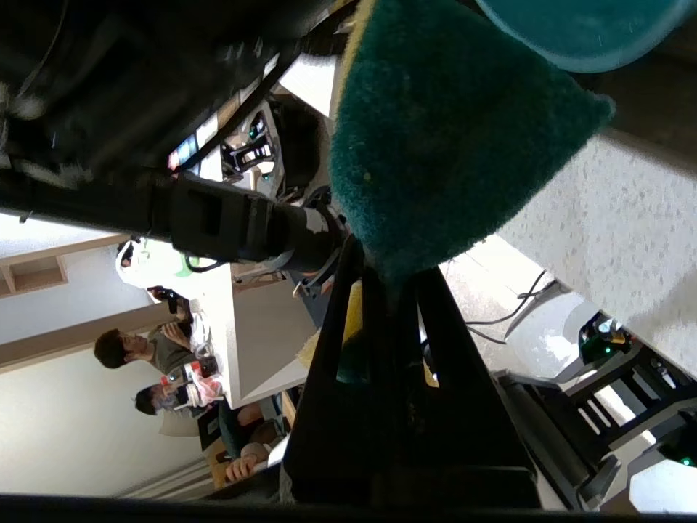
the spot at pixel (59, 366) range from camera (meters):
3.321
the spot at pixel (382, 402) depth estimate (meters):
0.083
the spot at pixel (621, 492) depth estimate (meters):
1.049
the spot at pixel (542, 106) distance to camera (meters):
0.092
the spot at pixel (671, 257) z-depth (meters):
0.259
